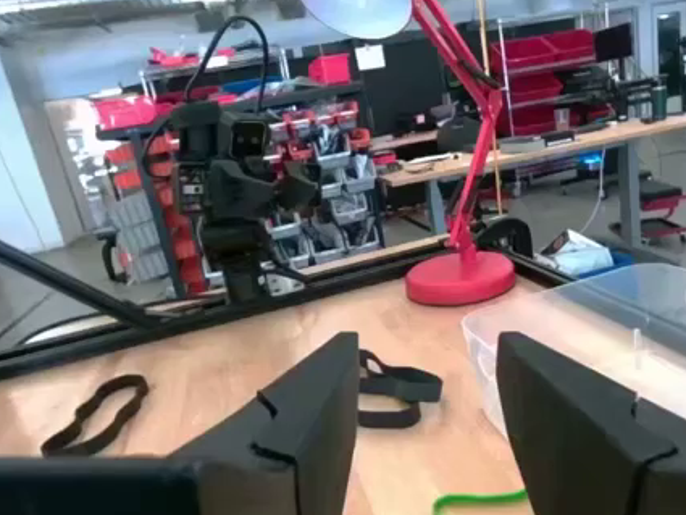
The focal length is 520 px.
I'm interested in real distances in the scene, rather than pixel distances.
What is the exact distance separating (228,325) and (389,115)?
14.080ft

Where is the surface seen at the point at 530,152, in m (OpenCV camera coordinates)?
(0.888, -0.496, 2.412)

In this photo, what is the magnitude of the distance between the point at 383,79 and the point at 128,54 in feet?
8.945

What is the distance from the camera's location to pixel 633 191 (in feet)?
9.165

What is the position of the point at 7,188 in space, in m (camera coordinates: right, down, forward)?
(-3.413, -0.707, 5.504)

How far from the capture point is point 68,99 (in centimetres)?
552.5

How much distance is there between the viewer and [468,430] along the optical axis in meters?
0.401

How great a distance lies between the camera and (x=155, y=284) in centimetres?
318.0

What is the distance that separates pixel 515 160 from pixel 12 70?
5309 mm

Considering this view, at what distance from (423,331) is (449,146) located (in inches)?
118.57

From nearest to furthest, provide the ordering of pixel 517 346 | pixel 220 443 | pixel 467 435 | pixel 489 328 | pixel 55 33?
pixel 220 443, pixel 517 346, pixel 467 435, pixel 489 328, pixel 55 33

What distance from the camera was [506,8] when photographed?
5.158 metres

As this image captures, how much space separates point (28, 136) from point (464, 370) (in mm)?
6163

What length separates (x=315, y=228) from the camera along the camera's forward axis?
96.21 inches

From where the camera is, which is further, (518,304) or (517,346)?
(518,304)

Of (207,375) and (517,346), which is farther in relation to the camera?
(207,375)

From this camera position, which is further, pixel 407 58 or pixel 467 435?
pixel 407 58

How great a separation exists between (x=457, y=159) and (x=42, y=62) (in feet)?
15.716

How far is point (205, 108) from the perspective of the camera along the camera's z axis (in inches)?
24.71

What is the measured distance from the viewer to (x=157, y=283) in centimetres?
314.5

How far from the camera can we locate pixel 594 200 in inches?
156.31

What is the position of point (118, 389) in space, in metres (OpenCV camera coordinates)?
(-0.251, 0.149, 0.598)

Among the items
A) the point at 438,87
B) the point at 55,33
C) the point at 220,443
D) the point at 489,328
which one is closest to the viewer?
the point at 220,443
